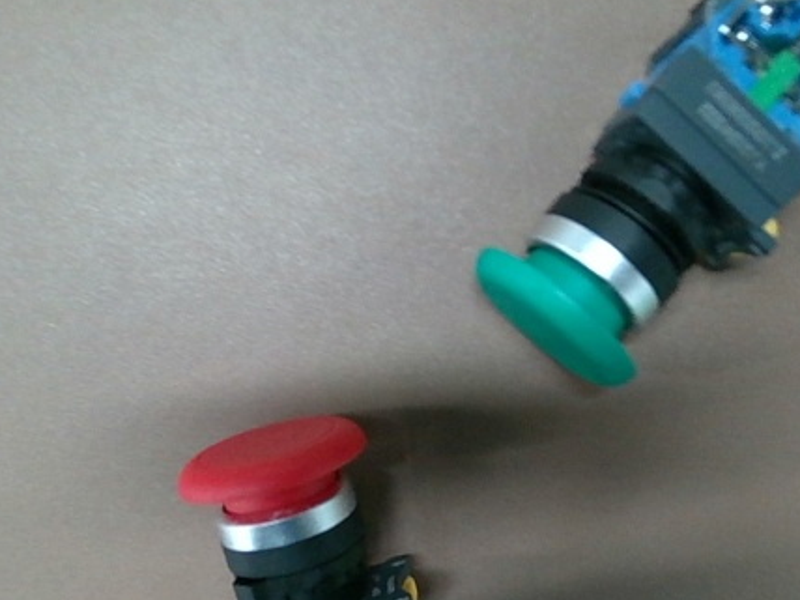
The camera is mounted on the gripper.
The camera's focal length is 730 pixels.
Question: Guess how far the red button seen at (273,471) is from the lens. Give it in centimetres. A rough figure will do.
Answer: Its depth is about 13 cm.

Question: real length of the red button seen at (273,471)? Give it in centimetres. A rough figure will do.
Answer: 3 cm, roughly.

